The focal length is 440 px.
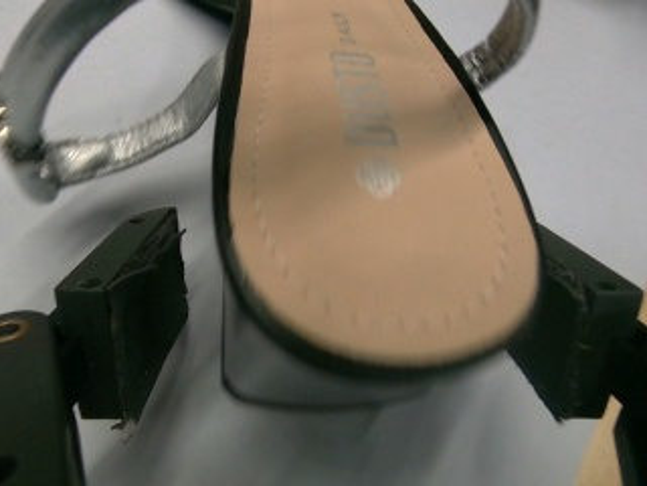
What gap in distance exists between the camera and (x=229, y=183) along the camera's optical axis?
0.066 m

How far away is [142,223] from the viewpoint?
85 mm

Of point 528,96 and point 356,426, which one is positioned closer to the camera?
point 356,426

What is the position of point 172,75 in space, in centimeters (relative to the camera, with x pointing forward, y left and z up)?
(13.8, 4.9, 5.4)

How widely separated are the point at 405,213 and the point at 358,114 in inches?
0.85

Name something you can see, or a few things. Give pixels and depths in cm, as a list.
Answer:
- tan insole (377,152): 7.4 cm
- silver ankle strap (108,154): 10.5 cm

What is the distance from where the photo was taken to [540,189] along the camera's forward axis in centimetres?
14.6

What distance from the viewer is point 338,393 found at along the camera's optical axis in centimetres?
9.9

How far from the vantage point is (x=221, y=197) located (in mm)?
65

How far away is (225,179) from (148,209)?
0.198 feet

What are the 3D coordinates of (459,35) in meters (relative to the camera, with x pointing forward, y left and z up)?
(0.172, -0.053, 0.080)

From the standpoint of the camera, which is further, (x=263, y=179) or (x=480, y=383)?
(x=480, y=383)

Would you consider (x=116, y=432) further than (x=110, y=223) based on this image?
No

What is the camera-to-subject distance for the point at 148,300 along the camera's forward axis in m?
0.077

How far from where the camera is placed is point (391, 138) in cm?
7.7

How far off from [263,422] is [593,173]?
0.135 m

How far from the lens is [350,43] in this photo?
9.1cm

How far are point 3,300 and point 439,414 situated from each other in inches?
4.27
